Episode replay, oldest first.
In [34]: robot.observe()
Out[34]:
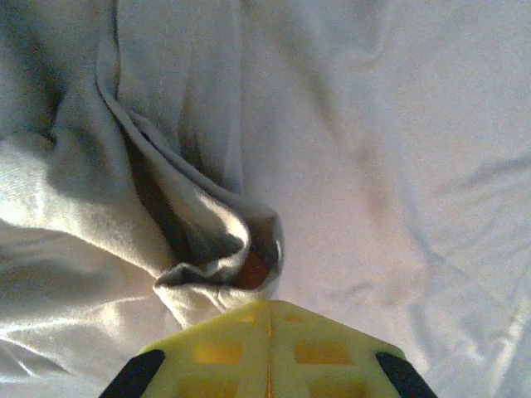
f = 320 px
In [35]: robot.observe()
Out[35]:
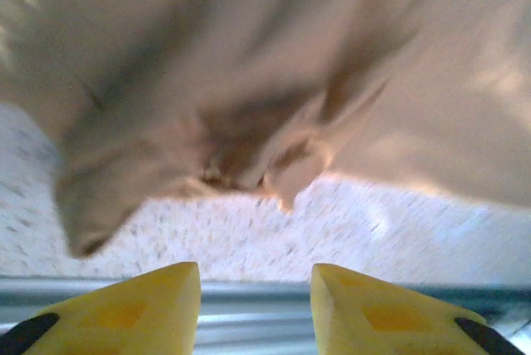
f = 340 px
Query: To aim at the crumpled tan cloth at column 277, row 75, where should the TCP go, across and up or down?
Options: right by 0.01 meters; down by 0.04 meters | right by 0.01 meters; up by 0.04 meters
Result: right by 0.01 meters; up by 0.04 meters
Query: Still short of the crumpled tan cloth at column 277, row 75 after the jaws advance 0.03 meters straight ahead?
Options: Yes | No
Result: Yes
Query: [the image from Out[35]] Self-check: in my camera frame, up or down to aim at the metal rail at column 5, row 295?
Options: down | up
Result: down
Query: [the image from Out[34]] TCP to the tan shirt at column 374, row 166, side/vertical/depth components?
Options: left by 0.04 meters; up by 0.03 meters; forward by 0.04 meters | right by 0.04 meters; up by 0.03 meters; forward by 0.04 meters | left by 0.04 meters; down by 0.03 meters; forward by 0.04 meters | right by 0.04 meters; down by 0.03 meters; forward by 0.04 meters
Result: right by 0.04 meters; up by 0.03 meters; forward by 0.04 meters
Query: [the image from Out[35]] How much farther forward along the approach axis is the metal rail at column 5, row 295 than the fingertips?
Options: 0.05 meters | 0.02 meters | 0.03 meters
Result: 0.05 meters
